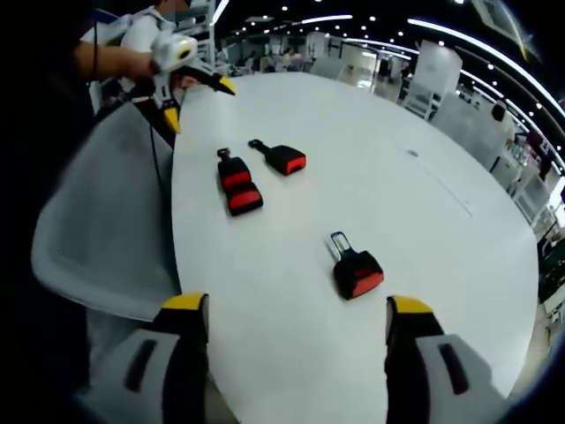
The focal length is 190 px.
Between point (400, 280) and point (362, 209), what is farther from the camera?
point (362, 209)

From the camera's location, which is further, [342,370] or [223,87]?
[223,87]

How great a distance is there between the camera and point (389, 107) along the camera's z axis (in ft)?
2.61

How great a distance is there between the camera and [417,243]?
245 mm

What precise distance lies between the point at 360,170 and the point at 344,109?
44.6cm

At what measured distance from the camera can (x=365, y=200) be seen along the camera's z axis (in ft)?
0.98

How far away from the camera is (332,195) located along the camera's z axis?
0.995 feet

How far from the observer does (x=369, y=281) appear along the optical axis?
18.7cm

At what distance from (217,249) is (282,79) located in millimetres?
1388

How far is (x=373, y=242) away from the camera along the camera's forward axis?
9.73 inches

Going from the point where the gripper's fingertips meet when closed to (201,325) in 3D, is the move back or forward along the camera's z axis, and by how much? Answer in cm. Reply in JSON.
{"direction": "back", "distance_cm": 4.8}

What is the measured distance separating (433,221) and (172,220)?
46.2cm

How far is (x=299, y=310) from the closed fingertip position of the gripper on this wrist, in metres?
0.08

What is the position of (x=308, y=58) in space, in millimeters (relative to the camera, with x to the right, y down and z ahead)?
(561, -4391, 3794)

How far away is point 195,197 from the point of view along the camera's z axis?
29.4 centimetres

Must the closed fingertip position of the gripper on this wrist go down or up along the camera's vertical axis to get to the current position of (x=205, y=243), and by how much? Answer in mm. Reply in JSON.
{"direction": "up", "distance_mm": 25}

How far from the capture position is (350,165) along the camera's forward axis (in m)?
0.36

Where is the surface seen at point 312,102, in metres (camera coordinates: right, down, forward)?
(0.099, -0.479, 0.672)

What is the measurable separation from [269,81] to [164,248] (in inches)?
49.42

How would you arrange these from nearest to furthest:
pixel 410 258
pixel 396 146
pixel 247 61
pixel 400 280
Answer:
pixel 400 280
pixel 410 258
pixel 396 146
pixel 247 61

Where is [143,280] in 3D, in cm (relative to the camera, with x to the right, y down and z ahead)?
(-16.3, 7.2, 15.4)

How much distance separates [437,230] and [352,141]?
0.987 ft

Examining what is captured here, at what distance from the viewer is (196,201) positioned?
0.29 meters

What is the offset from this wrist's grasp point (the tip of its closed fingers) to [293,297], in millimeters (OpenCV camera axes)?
(2, 30, 73)

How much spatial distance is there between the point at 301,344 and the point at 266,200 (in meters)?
0.21

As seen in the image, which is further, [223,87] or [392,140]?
[392,140]

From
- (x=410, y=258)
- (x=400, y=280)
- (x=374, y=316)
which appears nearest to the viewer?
(x=374, y=316)
